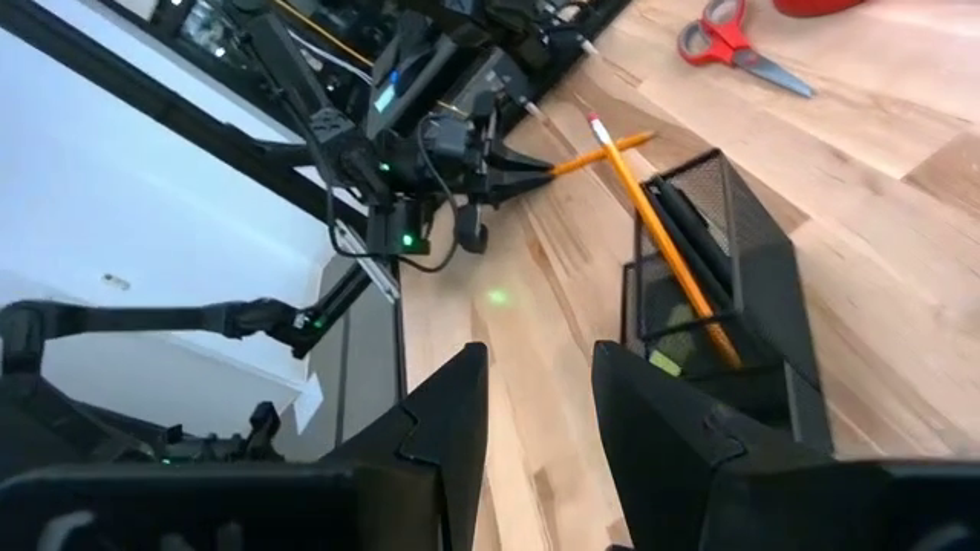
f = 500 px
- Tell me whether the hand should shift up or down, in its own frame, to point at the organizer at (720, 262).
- down
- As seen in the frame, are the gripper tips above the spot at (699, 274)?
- no
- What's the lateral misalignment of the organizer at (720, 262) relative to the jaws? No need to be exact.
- 4 in right
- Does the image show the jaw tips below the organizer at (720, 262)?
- yes
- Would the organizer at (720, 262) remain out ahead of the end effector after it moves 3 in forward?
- yes
